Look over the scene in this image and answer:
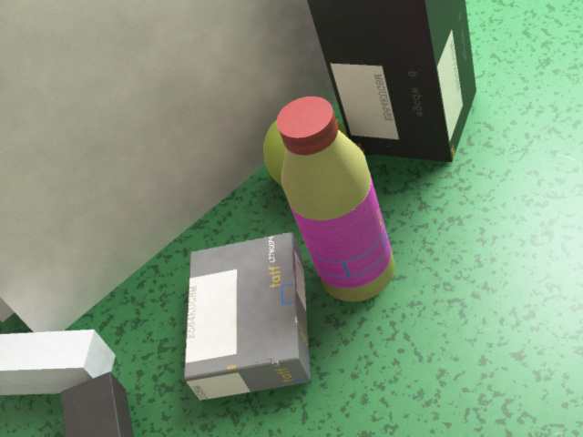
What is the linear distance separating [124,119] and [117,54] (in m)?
0.04

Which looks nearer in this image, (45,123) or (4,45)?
(4,45)

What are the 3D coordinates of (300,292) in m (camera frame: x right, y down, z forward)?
(0.005, 0.046, 0.508)

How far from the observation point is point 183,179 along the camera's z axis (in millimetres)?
564

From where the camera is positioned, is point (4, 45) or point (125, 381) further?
point (125, 381)

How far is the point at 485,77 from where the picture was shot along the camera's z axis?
1.992 feet

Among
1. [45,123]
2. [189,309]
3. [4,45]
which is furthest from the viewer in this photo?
[189,309]

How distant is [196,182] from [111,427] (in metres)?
0.18

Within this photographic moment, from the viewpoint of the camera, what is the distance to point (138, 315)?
551mm

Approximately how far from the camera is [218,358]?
47.7 cm

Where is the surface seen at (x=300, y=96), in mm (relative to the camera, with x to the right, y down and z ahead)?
(6, -89, 600)

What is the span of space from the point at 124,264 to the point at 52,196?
3.36 inches

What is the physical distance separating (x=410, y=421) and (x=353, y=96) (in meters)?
0.21

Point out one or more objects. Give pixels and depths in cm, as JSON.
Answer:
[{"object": "bottle", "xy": [333, 202], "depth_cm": 44.1}]

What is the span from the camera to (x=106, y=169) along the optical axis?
0.52m

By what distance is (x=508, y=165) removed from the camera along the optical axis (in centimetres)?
54.9

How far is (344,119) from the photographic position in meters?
0.57

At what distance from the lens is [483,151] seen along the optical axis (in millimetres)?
562
